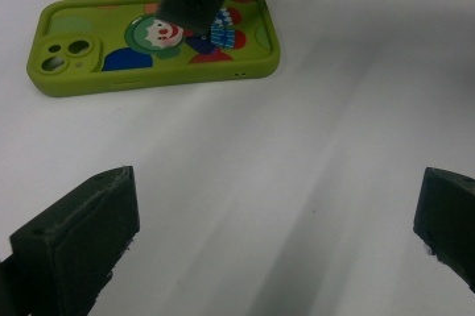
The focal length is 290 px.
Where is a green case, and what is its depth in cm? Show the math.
Location: (106, 49)
Endpoints: (32, 48), (279, 48)
Span in the image = 279 - 32 = 247 px
Actual span ≈ 15.0 cm
Distance = focal length × actual span / span in the image = 290 × 15.0 / 247 = 17.6 cm
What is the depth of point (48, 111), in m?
0.165
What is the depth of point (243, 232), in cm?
14.0
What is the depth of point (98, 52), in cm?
17.1
